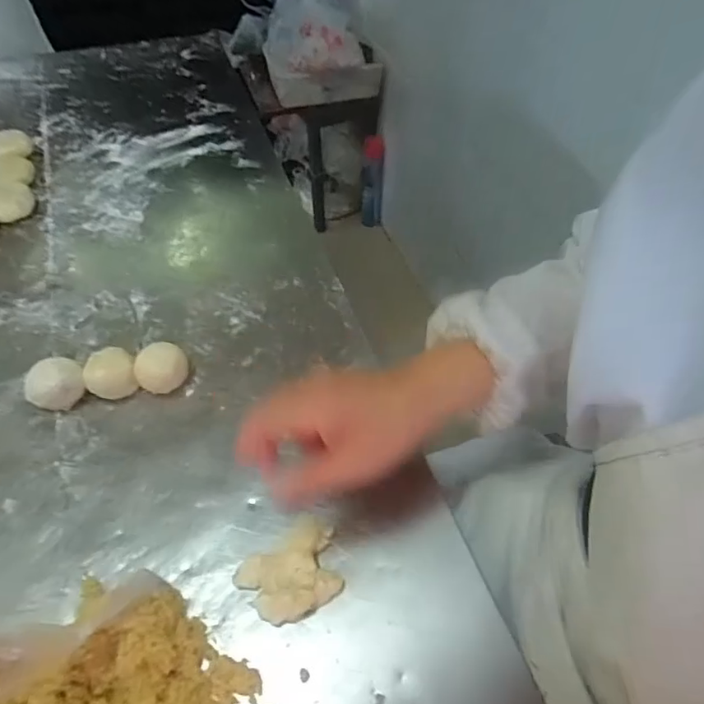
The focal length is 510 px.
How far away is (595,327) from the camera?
0.245 m

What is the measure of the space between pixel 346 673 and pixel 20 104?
0.865 meters

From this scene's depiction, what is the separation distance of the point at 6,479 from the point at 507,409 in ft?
1.311

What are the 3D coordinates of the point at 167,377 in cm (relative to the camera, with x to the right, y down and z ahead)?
(-16.4, 2.3, 46.3)

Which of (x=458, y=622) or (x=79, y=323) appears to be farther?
(x=79, y=323)

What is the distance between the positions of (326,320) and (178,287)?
6.54 inches

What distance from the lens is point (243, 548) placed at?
39.4 centimetres

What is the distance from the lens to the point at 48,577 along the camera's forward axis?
38.3 centimetres

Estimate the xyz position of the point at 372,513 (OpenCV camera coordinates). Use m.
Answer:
(0.017, 0.131, 0.413)

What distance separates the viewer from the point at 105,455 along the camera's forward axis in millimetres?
445

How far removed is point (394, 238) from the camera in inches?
68.58

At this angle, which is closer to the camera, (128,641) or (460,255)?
(128,641)

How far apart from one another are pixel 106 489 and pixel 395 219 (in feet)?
4.721

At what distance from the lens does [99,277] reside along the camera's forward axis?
565mm

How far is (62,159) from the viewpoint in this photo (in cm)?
69.2

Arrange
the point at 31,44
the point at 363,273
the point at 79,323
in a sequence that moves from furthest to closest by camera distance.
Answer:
the point at 363,273 > the point at 31,44 > the point at 79,323

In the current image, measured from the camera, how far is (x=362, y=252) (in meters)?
1.763

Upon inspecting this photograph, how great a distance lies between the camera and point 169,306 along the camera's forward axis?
0.540 m

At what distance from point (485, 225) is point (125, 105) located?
113.4cm

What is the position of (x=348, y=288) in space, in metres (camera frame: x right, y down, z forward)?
(-0.011, -0.218, 1.770)

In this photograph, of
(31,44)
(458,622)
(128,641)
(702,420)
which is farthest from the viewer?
(31,44)

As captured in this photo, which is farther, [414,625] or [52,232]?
[52,232]

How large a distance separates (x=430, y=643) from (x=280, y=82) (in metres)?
1.453
